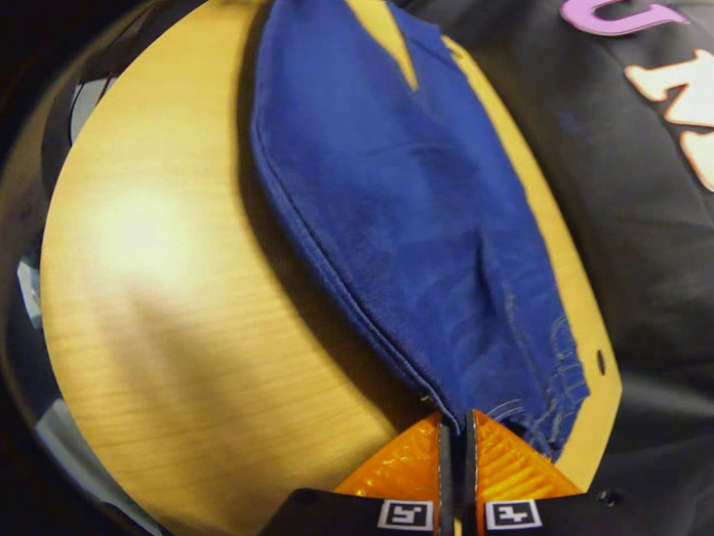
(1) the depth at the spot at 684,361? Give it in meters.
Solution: About 0.362 m.
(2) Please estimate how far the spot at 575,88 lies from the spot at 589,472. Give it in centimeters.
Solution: Close to 85.9 cm.
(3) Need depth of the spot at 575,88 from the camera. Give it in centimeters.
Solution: Its depth is about 47.7 cm.
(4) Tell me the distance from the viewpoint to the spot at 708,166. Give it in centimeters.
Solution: It's about 28.0 cm away.
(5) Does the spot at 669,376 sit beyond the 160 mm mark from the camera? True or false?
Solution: True.
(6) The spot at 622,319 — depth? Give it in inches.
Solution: Its depth is about 18.9 in.
